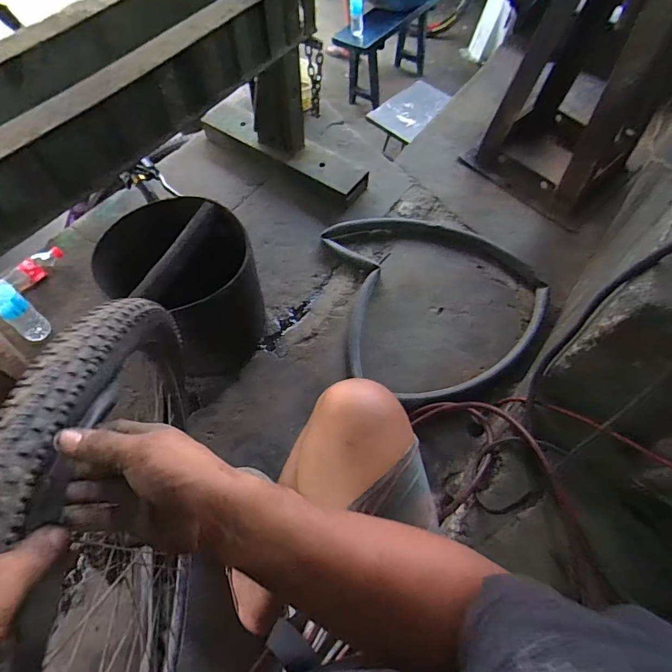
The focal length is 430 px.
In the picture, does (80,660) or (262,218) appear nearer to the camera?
(80,660)

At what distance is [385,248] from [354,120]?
1664 mm

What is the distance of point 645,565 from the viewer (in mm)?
607

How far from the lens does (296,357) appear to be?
3.394 feet

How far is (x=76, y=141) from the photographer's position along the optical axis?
2.308ft

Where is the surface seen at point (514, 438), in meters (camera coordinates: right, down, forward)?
(0.301, 0.172, 0.715)

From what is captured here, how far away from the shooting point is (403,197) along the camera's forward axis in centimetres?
129.3

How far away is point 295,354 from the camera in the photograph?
1.040 m

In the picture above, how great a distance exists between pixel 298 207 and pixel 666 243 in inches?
35.58

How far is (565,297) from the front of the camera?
1136mm

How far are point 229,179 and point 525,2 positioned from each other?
1.391m

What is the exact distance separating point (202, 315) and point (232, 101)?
839 mm

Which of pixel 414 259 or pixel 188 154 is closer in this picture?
pixel 414 259

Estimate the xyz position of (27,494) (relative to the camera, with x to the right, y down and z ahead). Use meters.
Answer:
(-0.222, 0.114, 0.306)

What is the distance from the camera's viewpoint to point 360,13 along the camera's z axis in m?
2.275

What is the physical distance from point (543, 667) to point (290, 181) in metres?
1.236

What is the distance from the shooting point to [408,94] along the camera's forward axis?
2032 mm

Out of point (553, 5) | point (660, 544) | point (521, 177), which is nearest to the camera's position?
point (660, 544)

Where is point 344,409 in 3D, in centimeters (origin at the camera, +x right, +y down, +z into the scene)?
(1.1, 8.9, 51.2)

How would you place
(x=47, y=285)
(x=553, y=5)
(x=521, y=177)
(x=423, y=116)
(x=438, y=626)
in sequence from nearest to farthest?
(x=438, y=626), (x=553, y=5), (x=47, y=285), (x=521, y=177), (x=423, y=116)

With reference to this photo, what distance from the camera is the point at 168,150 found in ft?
4.581

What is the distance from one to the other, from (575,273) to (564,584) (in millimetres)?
818

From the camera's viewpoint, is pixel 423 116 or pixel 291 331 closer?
pixel 291 331
